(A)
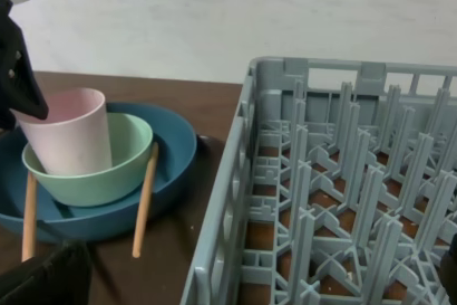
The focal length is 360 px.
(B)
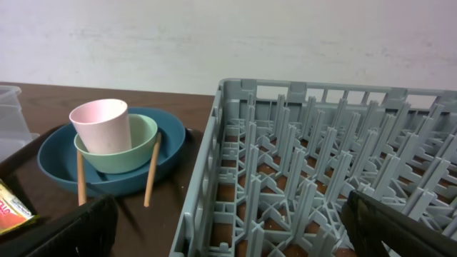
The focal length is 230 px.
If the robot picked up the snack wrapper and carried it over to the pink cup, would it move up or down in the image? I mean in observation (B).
Up.
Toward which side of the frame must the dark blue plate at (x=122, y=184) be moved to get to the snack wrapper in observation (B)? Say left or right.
Left.
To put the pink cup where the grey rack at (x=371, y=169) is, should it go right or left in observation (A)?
Right.
